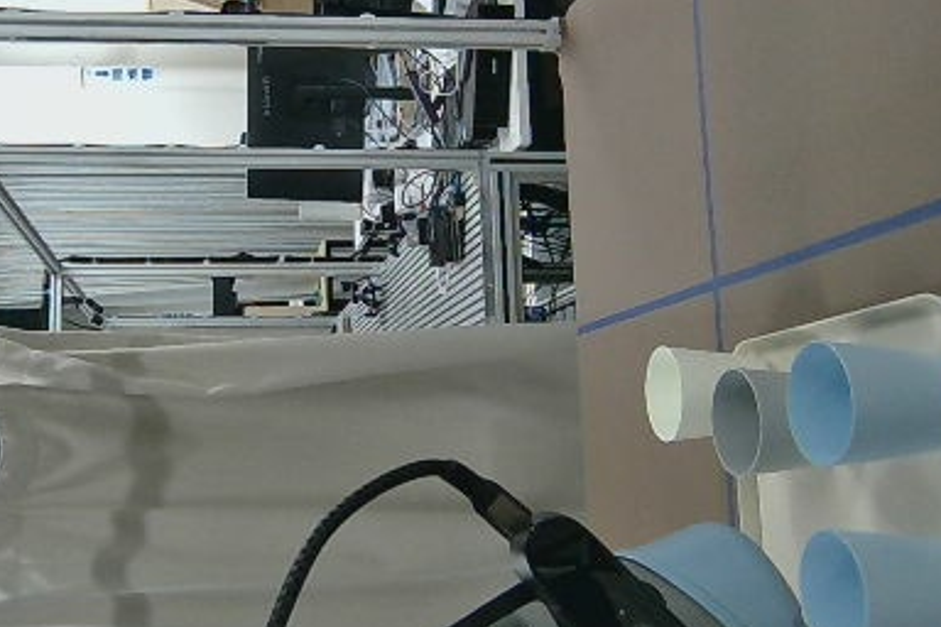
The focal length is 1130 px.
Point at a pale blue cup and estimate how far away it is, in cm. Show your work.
Pixel: (858, 400)
Opposite edges: (877, 346), (877, 459)
Size in pixels = 459 - 346 = 113 px
Real size: about 6.5 cm
Distance from the camera = focal length * real size / size in pixels = 1130 * 6.5 / 113 = 65.0 cm
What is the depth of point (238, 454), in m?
1.930
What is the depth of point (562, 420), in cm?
193.2
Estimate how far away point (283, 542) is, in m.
1.909
